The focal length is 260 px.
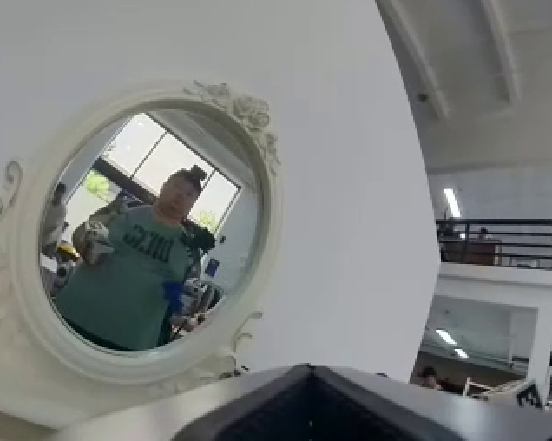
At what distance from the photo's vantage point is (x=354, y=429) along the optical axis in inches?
2.77

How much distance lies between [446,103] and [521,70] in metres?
1.555

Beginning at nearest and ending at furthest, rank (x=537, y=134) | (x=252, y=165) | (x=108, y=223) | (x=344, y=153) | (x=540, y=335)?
1. (x=108, y=223)
2. (x=252, y=165)
3. (x=344, y=153)
4. (x=540, y=335)
5. (x=537, y=134)

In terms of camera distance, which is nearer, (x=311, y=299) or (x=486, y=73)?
(x=311, y=299)

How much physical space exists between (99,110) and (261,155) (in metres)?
0.368

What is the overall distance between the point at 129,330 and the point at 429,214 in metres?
1.741

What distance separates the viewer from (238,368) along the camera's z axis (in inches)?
23.42

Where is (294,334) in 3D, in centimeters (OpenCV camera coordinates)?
(4.9, 33.7, 73.2)

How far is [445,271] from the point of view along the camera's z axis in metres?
3.420

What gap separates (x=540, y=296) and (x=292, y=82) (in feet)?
13.333

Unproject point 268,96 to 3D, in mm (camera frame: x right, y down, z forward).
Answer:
(-27, -352, 713)

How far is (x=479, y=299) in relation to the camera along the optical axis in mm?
2966

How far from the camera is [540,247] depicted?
2839 mm

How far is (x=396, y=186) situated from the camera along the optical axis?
1.236 meters

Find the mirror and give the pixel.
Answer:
(148, 247)

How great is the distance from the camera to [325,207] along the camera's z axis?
852 mm

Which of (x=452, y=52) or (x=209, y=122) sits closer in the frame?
(x=209, y=122)

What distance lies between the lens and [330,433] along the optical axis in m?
0.083
